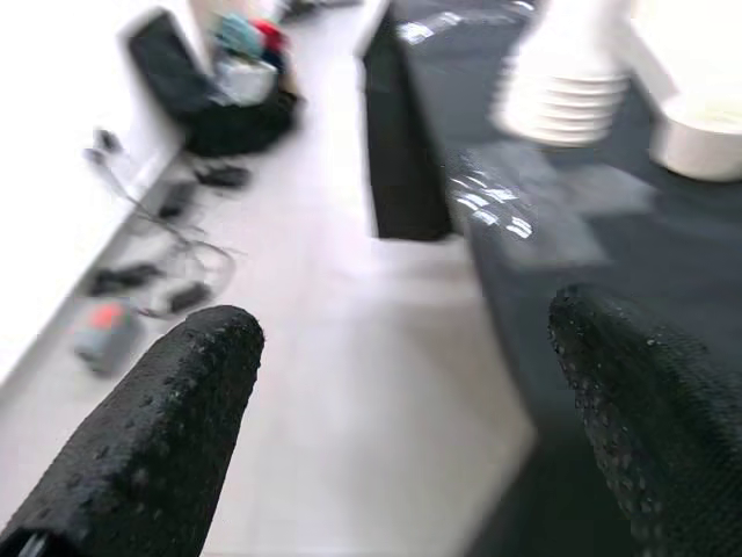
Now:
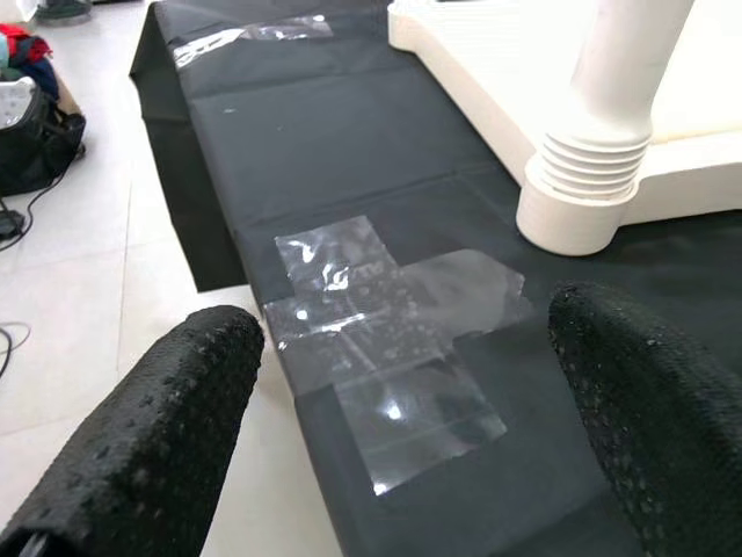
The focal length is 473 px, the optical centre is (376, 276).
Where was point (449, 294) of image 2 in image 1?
[593, 192]
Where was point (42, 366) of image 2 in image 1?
[250, 283]
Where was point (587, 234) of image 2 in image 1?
out of view
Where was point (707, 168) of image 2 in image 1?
out of view
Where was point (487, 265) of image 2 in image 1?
[631, 178]
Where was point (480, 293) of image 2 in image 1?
[619, 194]
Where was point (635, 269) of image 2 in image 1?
out of view
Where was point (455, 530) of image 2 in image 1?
hidden
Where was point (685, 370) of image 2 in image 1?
on the gripper
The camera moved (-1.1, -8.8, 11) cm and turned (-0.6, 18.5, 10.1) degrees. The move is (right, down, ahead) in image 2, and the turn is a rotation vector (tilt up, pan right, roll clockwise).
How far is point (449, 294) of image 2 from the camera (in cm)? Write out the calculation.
In image 1: (593, 192)
Lens distortion: small
With the camera's turn undone = (593, 192) rotated by (0.6, -18.5, -10.1) degrees = (411, 173)
Shift in y = 173 − 294 = -121 px
Pixels from centre = 173 − 276 = -103 px
Depth = (focal length × move down − pixels from centre × move ahead) ÷ shift = (473 × (-8.8) − (-103) × 11) ÷ (-121) = (-4162.4 − (-1133)) ÷ (-121) = -3029.4 ÷ (-121) = 25.0 cm
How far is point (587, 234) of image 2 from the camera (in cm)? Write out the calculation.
In image 1: out of view, so can't triangulate
Depth by eye ≈ 25.2 cm
